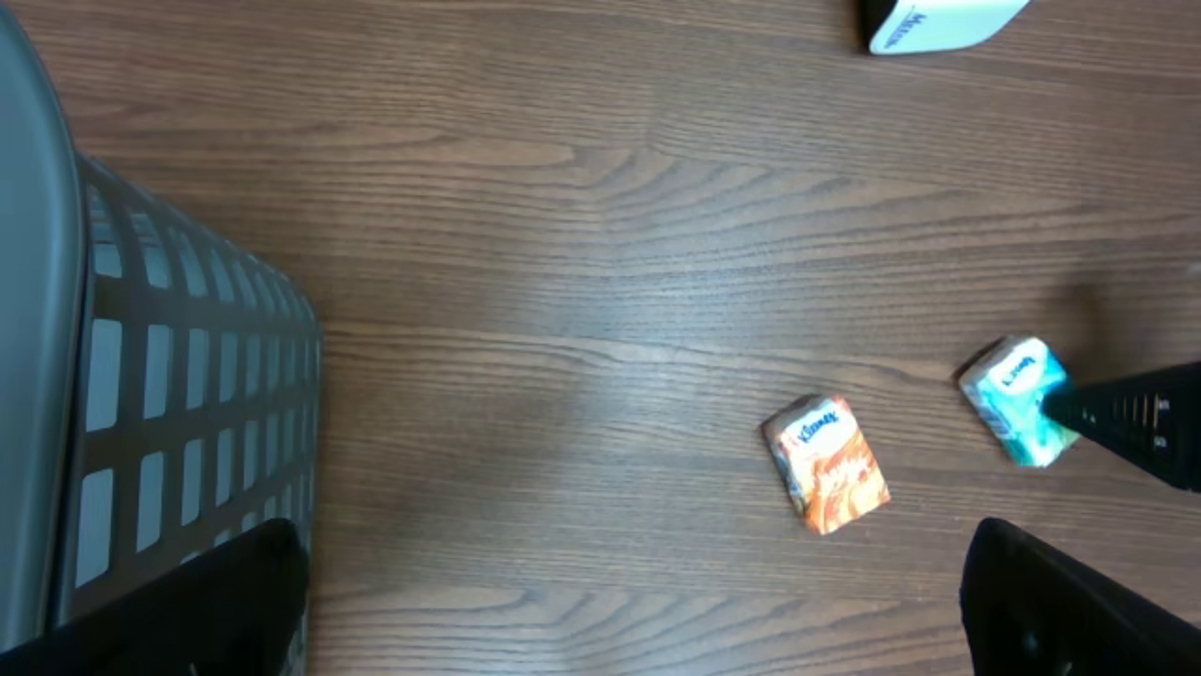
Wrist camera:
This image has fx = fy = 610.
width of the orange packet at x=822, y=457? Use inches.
Looks like 2.2 inches.
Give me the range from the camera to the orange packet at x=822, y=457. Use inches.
14.8 inches.
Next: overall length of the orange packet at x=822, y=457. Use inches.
3.1 inches end to end.
